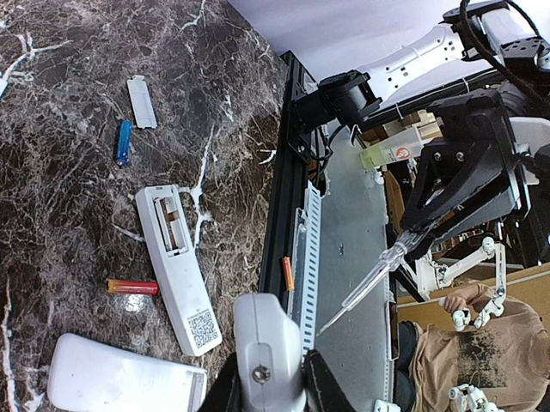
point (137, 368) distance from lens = 17.8 cm
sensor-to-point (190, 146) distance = 30.8 cm
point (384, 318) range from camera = 63.8 cm
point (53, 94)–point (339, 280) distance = 48.3 cm
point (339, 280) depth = 49.3 cm
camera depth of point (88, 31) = 22.6 cm
